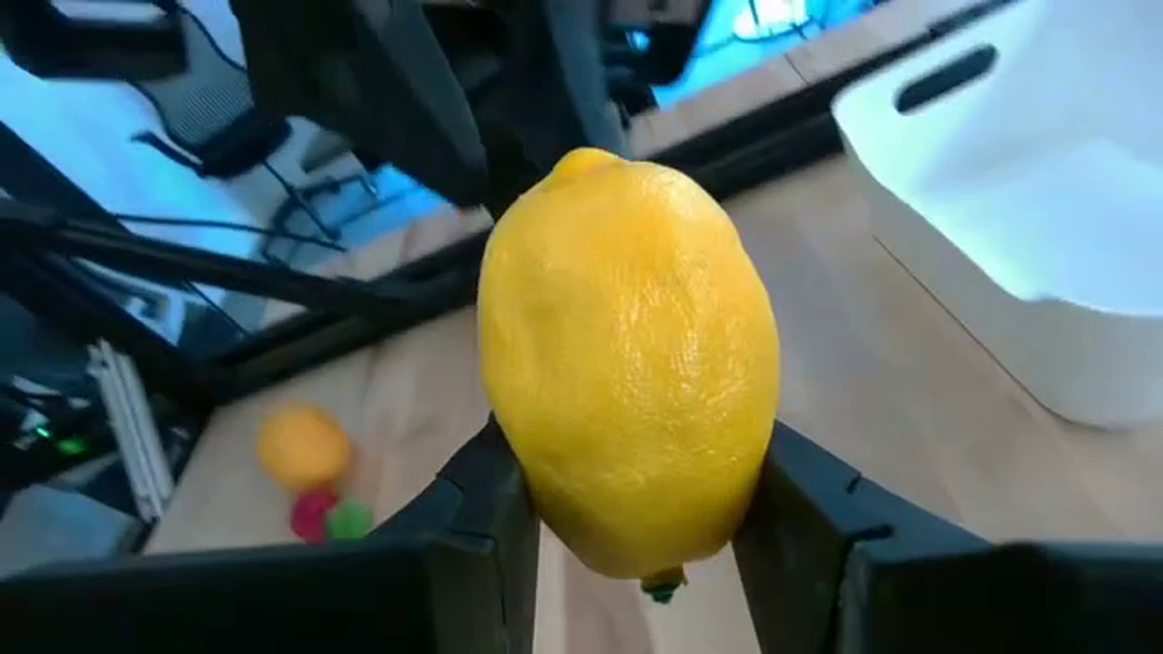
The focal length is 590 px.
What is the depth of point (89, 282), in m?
0.464
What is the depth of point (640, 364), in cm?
7.5
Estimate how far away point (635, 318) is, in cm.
7.6
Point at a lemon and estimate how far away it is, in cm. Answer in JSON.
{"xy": [627, 362], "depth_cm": 7.5}
